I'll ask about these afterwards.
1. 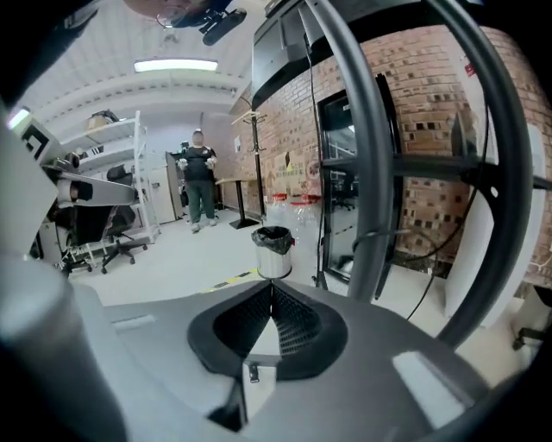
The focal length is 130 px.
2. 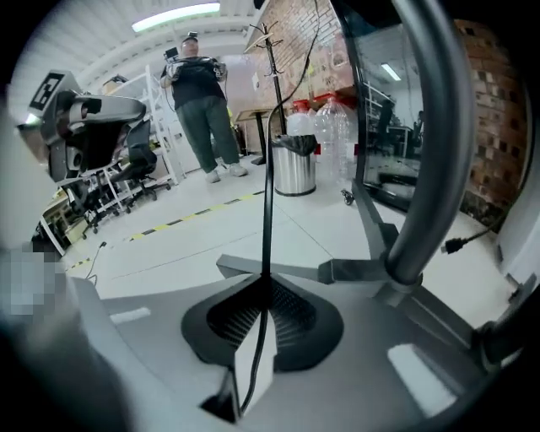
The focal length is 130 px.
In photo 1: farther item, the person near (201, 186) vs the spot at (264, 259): the person near (201, 186)
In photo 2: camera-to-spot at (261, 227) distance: 0.44m
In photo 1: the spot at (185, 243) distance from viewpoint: 1.39m
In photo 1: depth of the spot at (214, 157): 1.86m
